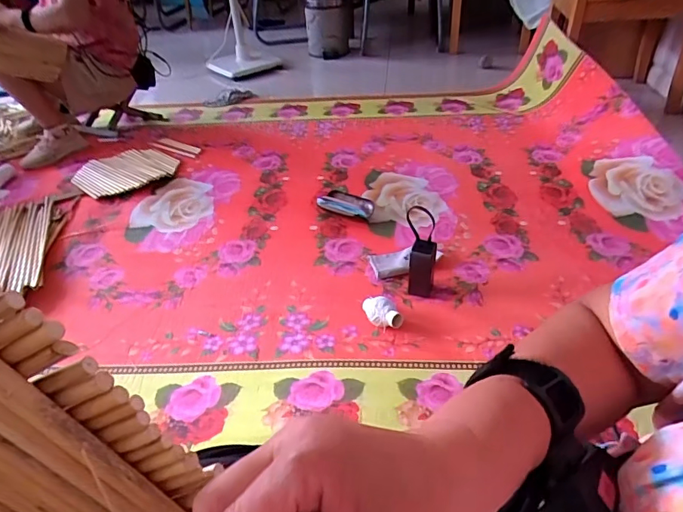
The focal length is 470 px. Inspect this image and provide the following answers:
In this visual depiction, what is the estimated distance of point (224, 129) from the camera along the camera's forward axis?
69.67 inches

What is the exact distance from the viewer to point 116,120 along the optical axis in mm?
1855

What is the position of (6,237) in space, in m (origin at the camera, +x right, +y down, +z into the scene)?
(-0.913, -0.050, 1.275)

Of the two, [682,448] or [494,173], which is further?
[494,173]

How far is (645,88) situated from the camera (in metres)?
2.029

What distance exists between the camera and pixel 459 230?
1.241 m

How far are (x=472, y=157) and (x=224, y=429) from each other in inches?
44.59

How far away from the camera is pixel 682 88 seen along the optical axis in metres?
1.973

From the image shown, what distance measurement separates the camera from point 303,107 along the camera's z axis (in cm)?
180.6

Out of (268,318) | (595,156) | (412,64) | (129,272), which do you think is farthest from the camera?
(412,64)

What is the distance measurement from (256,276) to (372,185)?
481mm

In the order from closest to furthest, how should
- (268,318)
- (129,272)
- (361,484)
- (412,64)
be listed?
1. (361,484)
2. (268,318)
3. (129,272)
4. (412,64)

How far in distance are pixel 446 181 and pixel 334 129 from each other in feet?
1.660

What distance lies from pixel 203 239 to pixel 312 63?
4.131 feet

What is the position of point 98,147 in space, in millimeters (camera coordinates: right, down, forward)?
(-878, -391, 1689)

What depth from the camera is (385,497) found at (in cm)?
17.4

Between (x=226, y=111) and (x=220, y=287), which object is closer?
(x=220, y=287)

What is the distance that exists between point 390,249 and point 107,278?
2.348ft

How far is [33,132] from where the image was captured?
187.7cm

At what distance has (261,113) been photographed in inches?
71.47

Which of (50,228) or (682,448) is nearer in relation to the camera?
(682,448)

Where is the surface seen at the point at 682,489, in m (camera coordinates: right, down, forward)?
(0.158, 0.108, 0.217)

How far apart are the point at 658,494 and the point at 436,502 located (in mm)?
127
